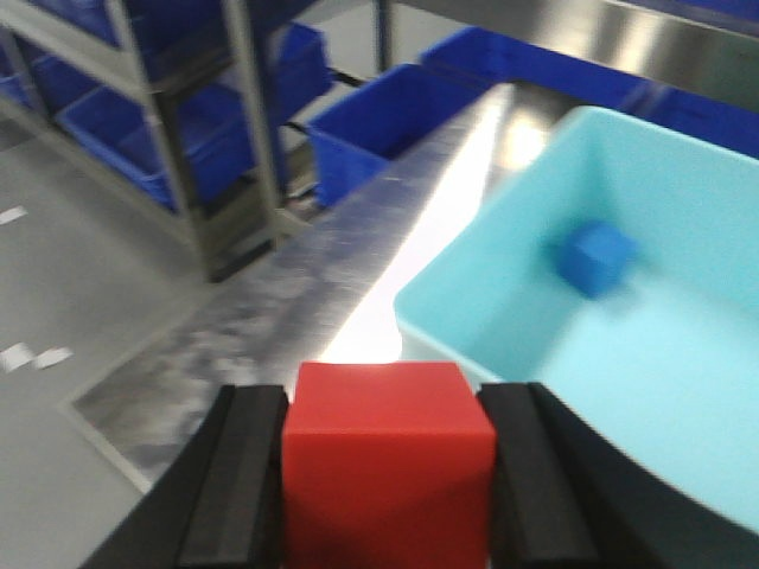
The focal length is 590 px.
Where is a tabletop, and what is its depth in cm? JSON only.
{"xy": [297, 307], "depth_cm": 41.1}
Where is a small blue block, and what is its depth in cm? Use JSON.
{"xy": [593, 257], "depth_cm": 39.5}
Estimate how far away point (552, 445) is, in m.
0.092
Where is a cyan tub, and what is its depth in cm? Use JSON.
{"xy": [688, 391], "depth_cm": 36.0}
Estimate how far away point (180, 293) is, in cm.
144.9
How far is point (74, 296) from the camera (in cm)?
143.6
